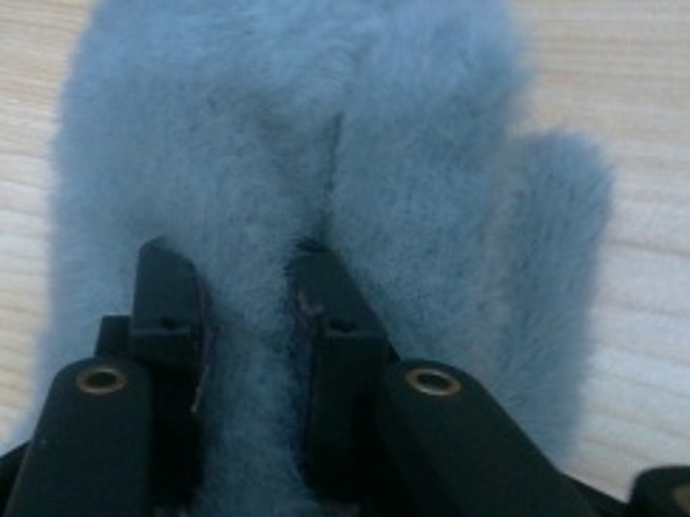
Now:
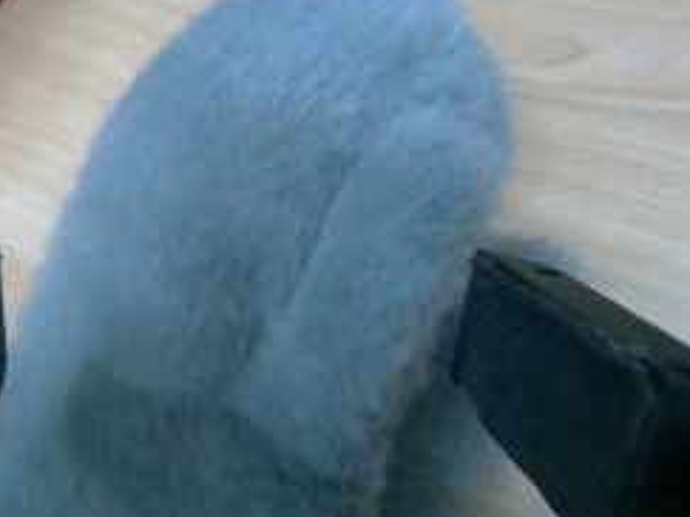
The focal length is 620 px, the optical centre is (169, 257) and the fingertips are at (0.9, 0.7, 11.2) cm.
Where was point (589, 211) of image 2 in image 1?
[584, 96]
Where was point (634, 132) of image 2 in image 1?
[601, 9]
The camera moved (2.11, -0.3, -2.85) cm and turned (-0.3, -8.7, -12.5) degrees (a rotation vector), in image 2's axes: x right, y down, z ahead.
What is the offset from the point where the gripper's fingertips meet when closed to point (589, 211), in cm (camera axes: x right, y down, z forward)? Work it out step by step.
In image 1: (584, 96)
Lens distortion: small
Corrected for the turn = (584, 96) rotated by (0.3, 8.7, 12.5) degrees = (768, 188)
Parallax in x = 768 - 589 = 179 px
Pixels from centre = 768 - 169 = 599 px
Depth = (focal length * move right - pixels from centre * move ahead) / parallax = (620 * 2.11 - 599 * (-2.85)) / 179 = (1308.2 - (-1707.15)) / 179 = 3015.35 / 179 = 16.8 cm
Right of the camera: about 11.5 cm
Down from the camera: about -1.3 cm
Offset = (right, down, depth) - fingertips = (11.5, -1.3, 16.8) - (0.9, 0.7, 11.2) = (10.6, -2.0, 5.6) cm
Between the fingers? no
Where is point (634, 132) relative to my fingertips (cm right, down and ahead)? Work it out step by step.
In image 1: (601, 9)
Lens distortion: small
Corrected for the turn = (601, 9) rotated by (0.3, 8.7, 12.5) degrees = (813, 95)
Parallax in x = 813 - 634 = 179 px
Pixels from centre = 813 - 169 = 644 px
Depth = (focal length * move right - pixels from centre * move ahead) / parallax = (620 * 2.11 - 644 * (-2.85)) / 179 = (1308.2 - (-1835.4)) / 179 = 3143.6 / 179 = 17.6 cm
Right of the camera: about 13.4 cm
Down from the camera: about -3.6 cm
Offset = (right, down, depth) - fingertips = (13.4, -3.6, 17.6) - (0.9, 0.7, 11.2) = (12.5, -4.3, 6.4) cm
Between the fingers? no
